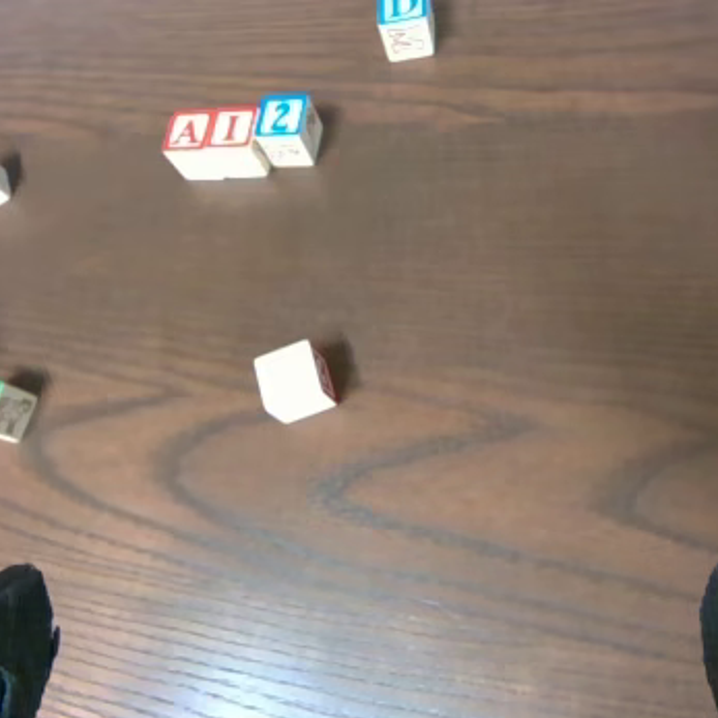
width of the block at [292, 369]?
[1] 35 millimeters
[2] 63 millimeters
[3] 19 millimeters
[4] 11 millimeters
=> [1]
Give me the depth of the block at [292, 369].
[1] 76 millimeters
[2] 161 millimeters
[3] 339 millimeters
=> [3]
